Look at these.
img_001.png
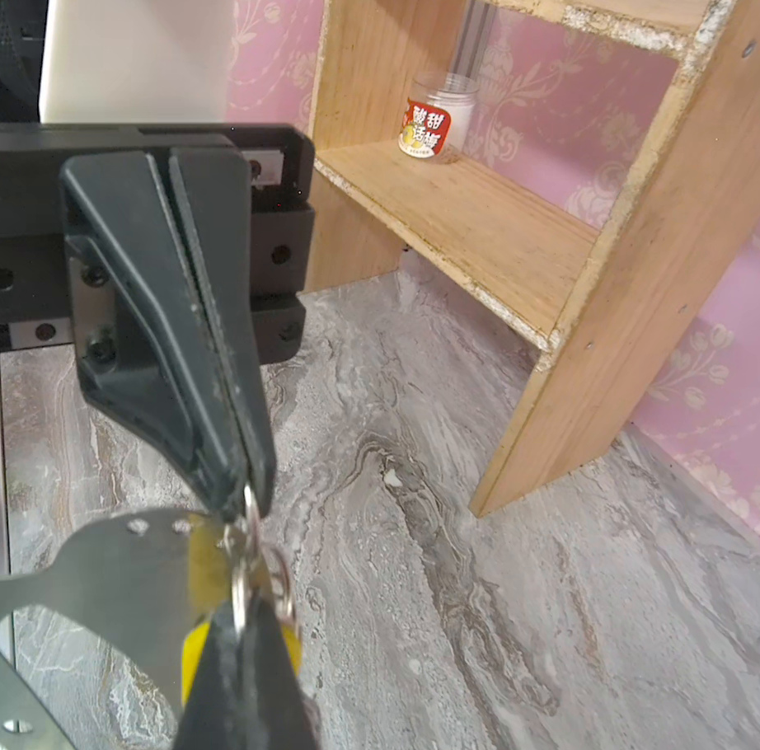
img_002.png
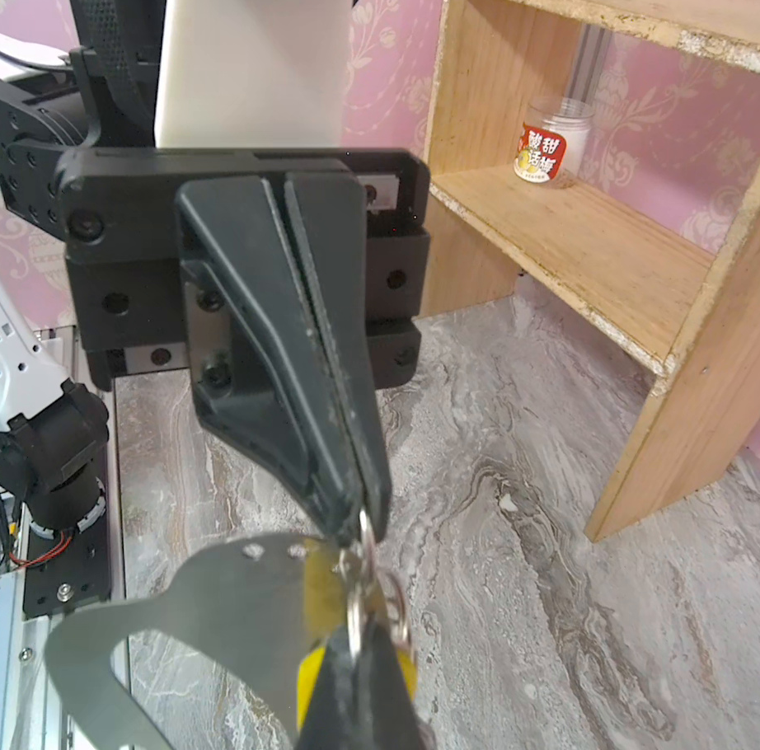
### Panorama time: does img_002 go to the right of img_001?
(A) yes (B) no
B

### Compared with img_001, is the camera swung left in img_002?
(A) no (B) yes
B

